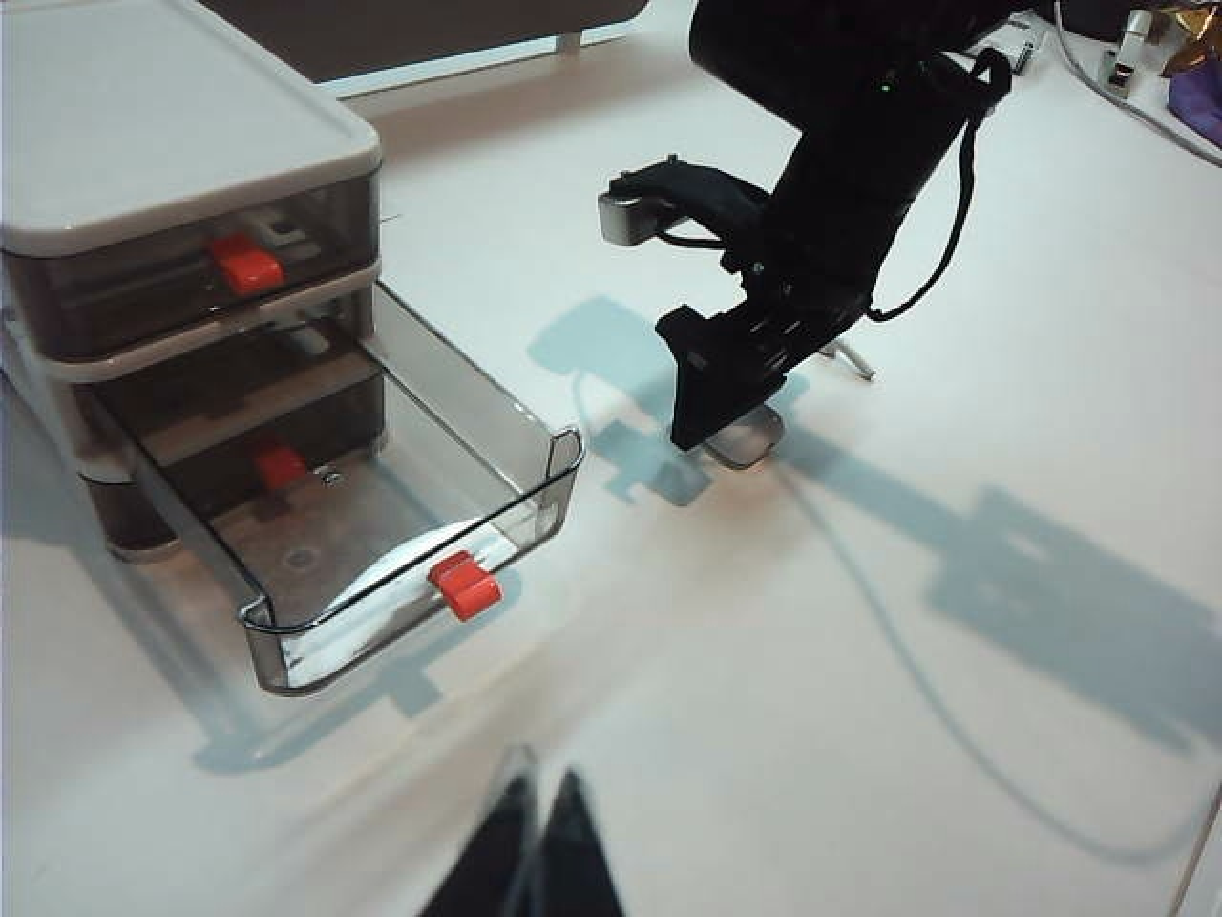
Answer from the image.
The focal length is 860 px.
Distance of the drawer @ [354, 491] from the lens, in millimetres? Maybe 405 mm.
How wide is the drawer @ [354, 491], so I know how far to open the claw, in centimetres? 12.1 cm or so.
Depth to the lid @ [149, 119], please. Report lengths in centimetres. Looks like 30.4 cm.
